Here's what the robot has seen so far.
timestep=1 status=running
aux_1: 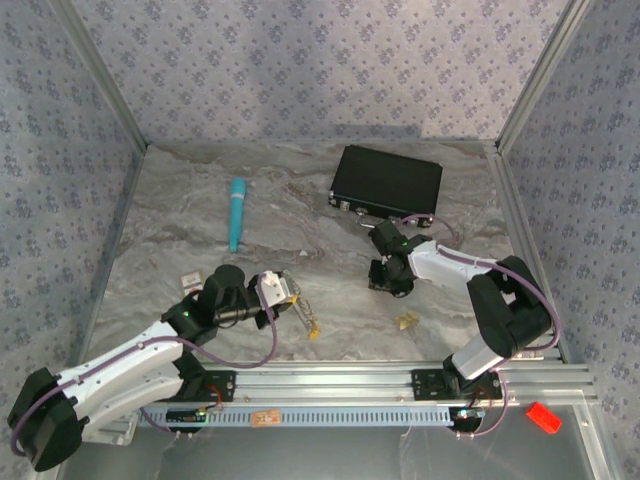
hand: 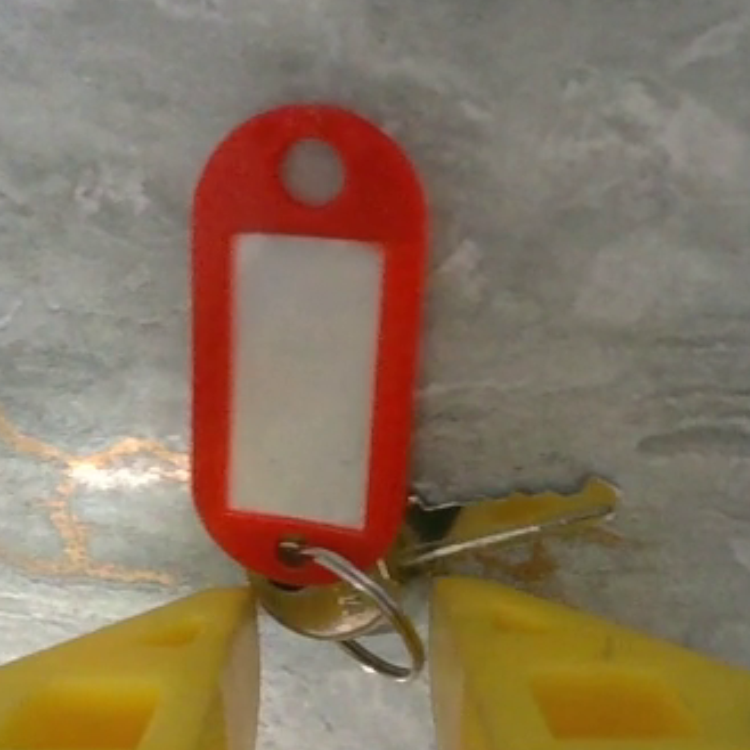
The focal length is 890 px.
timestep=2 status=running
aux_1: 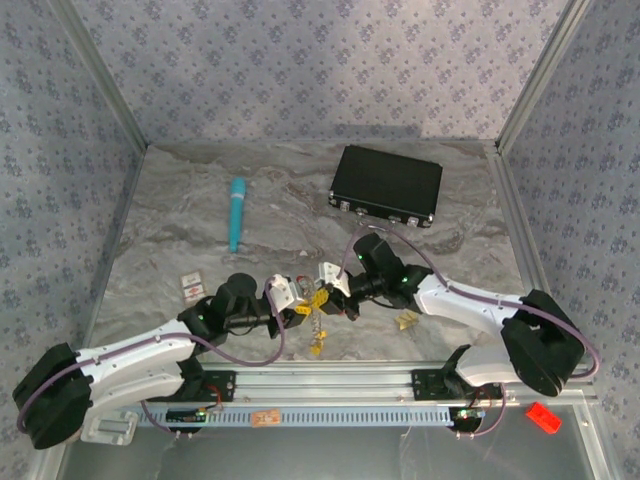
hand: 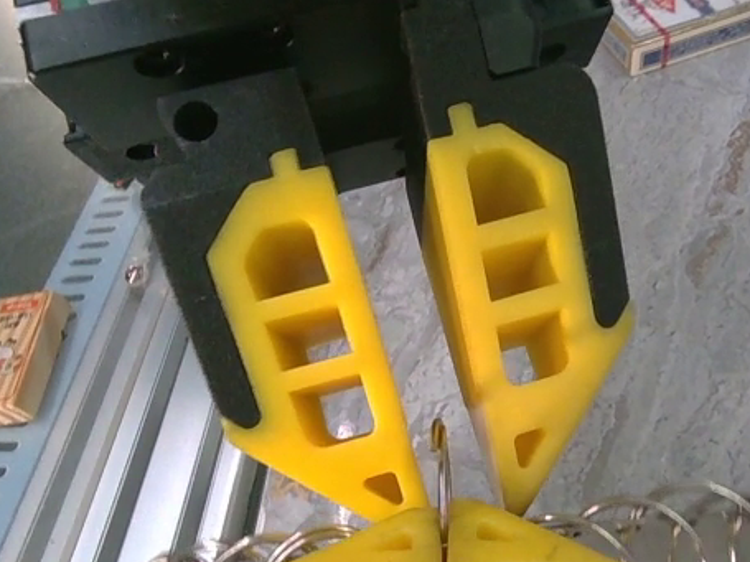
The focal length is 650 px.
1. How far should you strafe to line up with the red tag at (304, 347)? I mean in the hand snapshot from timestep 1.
Left: 0.004 metres.
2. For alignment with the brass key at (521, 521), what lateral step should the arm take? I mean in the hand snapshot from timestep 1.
Right: 0.017 metres.
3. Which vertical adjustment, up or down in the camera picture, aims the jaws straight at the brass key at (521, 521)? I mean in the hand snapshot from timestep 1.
Up.
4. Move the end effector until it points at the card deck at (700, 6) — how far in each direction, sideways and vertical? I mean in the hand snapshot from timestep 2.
Right: 0.138 metres; up: 0.065 metres.
